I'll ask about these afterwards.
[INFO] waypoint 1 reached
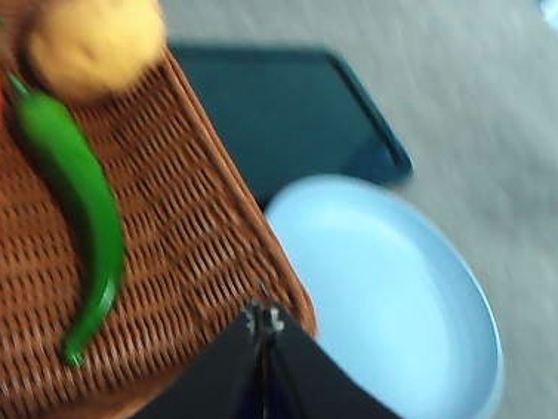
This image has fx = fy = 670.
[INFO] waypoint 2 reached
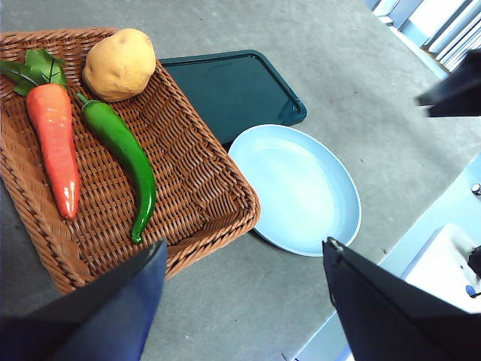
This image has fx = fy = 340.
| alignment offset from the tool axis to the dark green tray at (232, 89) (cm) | 2.1 left and 1.9 up |
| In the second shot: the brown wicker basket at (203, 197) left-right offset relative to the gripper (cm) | 4.8 left |
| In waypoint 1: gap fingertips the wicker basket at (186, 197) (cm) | 27.6 |
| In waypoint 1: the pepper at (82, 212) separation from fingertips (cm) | 25.3 |
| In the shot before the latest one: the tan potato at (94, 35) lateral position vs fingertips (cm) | 9.9 left |
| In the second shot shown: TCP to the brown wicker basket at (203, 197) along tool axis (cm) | 23.7 |
